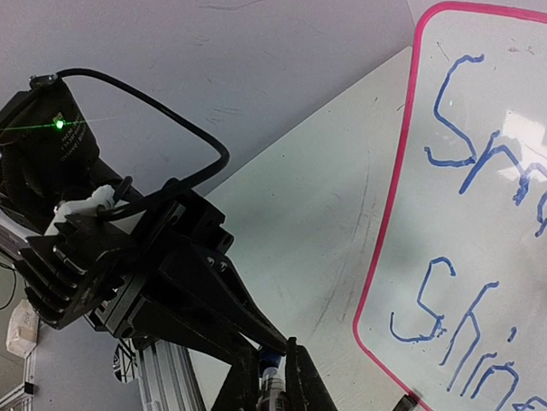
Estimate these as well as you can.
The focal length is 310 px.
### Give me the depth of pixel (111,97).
482 millimetres

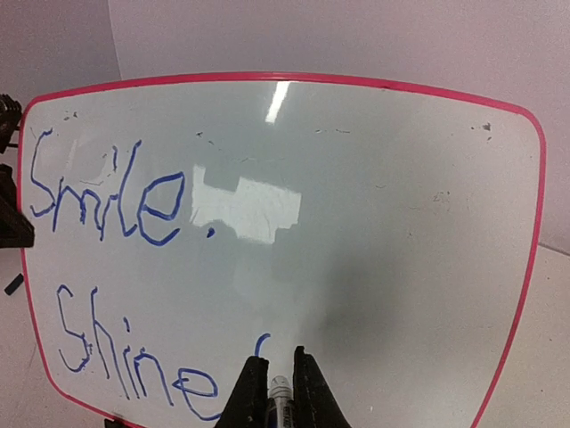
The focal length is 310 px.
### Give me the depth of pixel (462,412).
187 millimetres

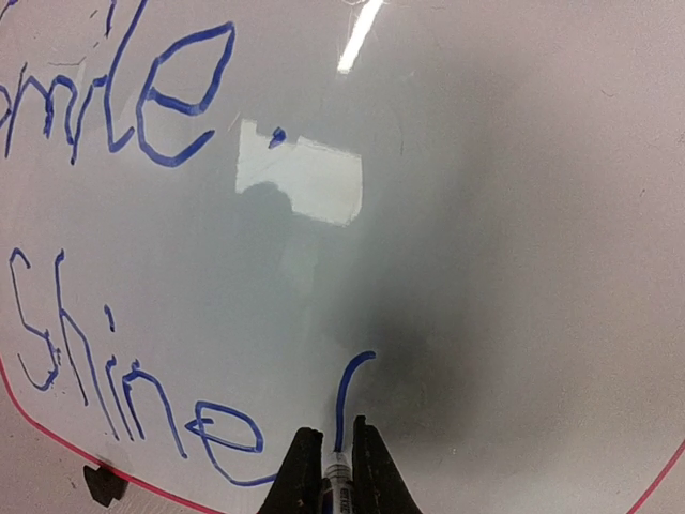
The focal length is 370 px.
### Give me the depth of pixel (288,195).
115 millimetres

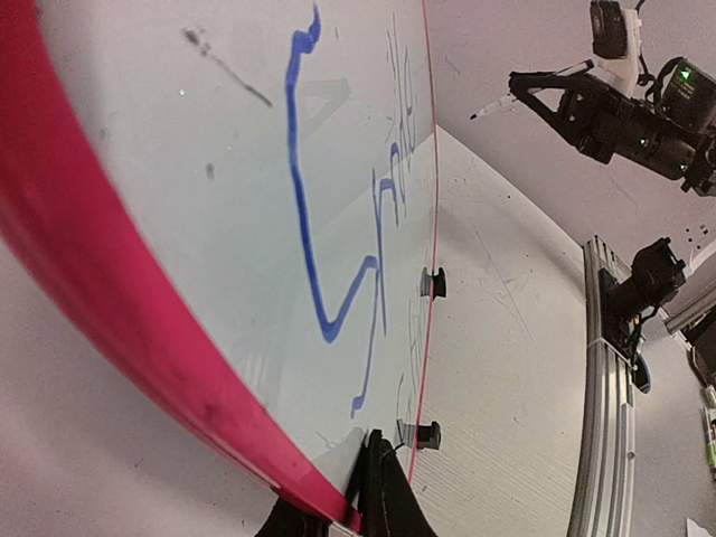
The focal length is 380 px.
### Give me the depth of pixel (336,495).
70 millimetres

